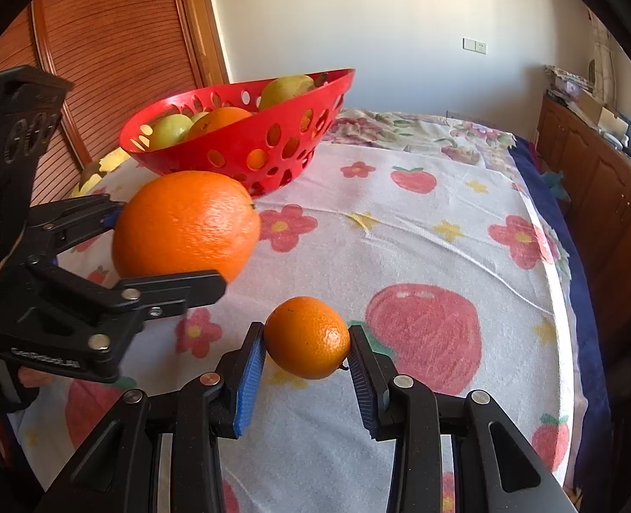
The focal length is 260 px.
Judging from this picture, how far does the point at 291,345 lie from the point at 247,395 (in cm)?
2.8

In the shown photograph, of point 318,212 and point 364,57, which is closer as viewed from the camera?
point 318,212

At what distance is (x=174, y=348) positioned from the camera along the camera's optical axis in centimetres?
14.5

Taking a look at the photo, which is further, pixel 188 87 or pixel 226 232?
pixel 188 87

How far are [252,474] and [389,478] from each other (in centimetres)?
6.7

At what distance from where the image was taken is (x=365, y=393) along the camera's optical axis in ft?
0.263

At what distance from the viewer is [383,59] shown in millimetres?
1453

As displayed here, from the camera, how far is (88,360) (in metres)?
0.060

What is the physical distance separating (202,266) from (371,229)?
13.1cm

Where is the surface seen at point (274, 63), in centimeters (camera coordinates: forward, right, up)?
(168.1, -30.6, 154.2)

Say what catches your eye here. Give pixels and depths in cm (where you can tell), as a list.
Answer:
- slatted wooden door (111,62)
- small mandarin (307,342): 9.8 cm

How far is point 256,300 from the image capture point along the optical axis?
167 millimetres

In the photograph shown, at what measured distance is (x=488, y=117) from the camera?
1465 mm

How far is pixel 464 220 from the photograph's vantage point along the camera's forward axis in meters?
0.201

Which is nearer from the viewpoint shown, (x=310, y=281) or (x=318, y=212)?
(x=310, y=281)

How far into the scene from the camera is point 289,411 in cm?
11.8

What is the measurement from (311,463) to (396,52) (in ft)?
6.807

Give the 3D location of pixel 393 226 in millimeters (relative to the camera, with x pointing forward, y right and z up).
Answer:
(203, 62, 24)
